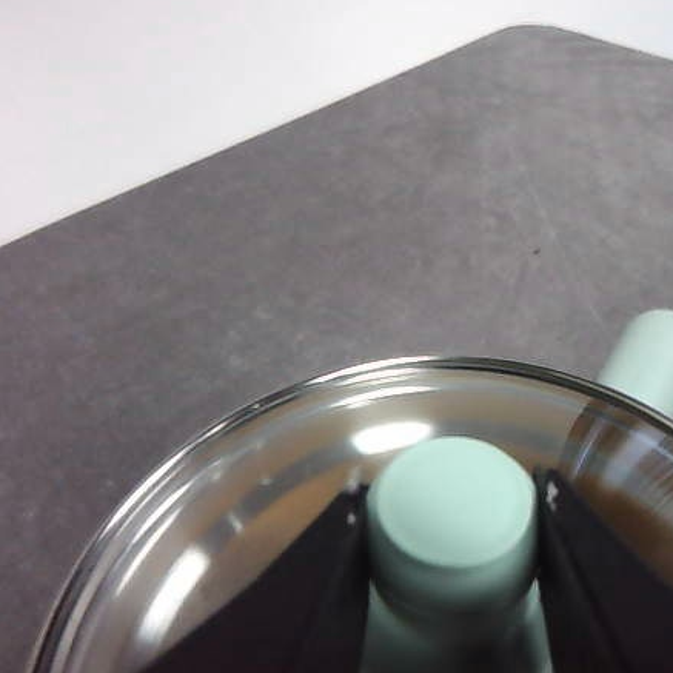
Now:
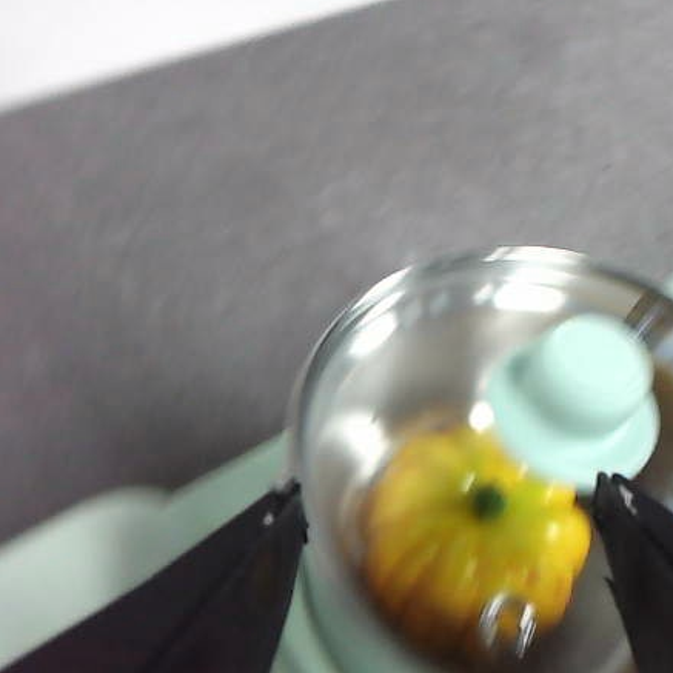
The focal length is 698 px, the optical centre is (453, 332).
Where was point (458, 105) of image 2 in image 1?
[372, 214]
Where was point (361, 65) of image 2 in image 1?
[265, 192]
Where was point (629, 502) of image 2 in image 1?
on the gripper
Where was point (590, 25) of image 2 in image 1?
[500, 113]
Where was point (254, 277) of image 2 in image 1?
[152, 445]
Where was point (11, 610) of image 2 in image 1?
out of view
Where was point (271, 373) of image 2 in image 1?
hidden
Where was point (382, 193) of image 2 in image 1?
[297, 321]
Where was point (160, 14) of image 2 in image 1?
[40, 179]
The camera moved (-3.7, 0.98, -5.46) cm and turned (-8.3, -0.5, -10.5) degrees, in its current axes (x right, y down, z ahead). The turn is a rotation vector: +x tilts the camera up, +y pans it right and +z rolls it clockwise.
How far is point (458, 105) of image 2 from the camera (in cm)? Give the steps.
Match in image 1: (372, 214)
Lens distortion: small
Without the rotation = (372, 214) rotated by (8.3, 0.5, 10.5) degrees = (408, 94)
Shift in x = 408 - 458 = -50 px
Pixels from centre = 408 - 453 = -45 px
Depth = (focal length * move right - pixels from centre * move ahead) / shift = (698 * (-3.7) - (-45) * (-5.46)) / (-50) = (-2582.6 - 245.7) / (-50) = -2828.3 / (-50) = 56.6 cm
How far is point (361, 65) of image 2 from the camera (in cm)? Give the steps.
Match in image 1: (265, 192)
Lens distortion: small
Without the rotation = (265, 192) rotated by (8.3, 0.5, 10.5) degrees = (303, 50)
Shift in x = 303 - 361 = -58 px
Pixels from centre = 303 - 453 = -150 px
Depth = (focal length * move right - pixels from centre * move ahead) / shift = (698 * (-3.7) - (-150) * (-5.46)) / (-58) = (-2582.6 - 819) / (-58) = -3401.6 / (-58) = 58.6 cm
